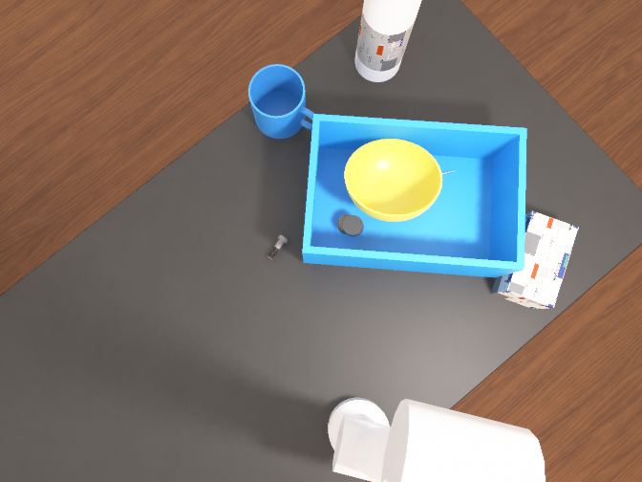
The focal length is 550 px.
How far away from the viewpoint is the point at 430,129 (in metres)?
0.786

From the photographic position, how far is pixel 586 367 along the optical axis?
64.65 inches

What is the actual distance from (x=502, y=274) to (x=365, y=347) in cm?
23.3

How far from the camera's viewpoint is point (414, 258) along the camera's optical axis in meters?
0.753

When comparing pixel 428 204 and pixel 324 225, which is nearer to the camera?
pixel 428 204

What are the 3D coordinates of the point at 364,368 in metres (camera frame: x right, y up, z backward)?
(0.067, -0.196, -0.846)

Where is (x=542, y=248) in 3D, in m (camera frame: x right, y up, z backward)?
(0.318, -0.010, -0.805)

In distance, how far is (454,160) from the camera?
0.896 m

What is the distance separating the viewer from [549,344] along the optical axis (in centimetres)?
165.1

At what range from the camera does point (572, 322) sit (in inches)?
65.42

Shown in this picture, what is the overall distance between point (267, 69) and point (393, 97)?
0.219 meters

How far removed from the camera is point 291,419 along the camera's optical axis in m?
0.833

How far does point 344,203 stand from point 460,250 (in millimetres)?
197

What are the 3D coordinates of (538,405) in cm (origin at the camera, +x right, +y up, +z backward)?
(63.0, -47.6, -162.3)

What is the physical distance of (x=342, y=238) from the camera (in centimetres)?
87.4

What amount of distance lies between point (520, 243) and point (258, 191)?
402 millimetres

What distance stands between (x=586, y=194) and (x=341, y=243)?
398mm

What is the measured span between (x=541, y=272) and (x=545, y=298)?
0.038 meters

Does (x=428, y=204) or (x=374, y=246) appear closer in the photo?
(x=428, y=204)

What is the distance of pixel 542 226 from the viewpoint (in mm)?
810
